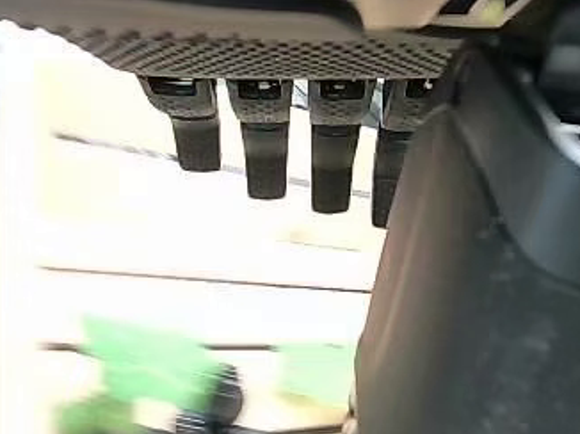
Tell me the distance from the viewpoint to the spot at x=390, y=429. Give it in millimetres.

70 mm.

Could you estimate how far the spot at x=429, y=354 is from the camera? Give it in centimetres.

6.1 cm.

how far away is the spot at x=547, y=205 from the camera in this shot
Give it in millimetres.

47 mm.

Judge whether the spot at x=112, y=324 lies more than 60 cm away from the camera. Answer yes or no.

No.

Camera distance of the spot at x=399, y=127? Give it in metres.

0.128 m.

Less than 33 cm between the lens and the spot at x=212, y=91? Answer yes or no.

Yes.

